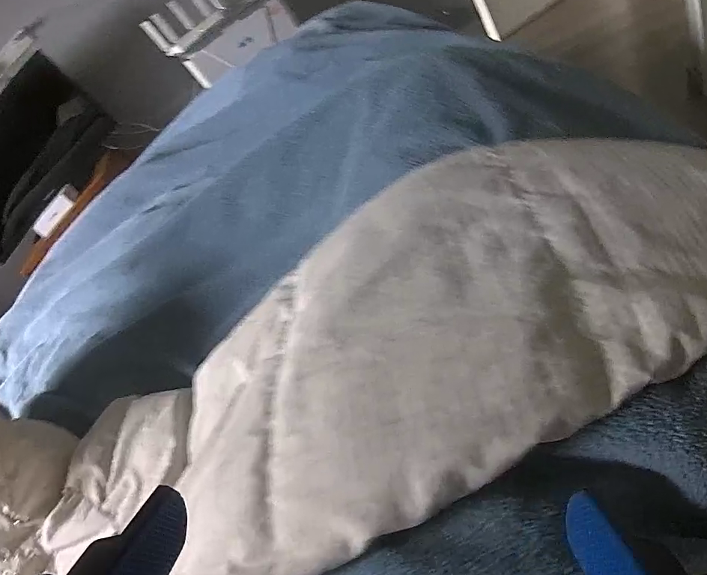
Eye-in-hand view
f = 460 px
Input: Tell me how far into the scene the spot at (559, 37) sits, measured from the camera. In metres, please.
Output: The depth is 1.40 m.
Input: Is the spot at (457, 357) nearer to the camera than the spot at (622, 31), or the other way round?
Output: Closer: the spot at (457, 357)
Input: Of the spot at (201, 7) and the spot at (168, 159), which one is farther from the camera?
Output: It would be the spot at (201, 7).
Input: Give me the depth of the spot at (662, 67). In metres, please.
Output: I'd say 1.08 m.
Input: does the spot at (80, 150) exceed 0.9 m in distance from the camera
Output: Yes
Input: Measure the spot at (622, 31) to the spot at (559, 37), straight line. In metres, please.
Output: Close to 0.25 m.
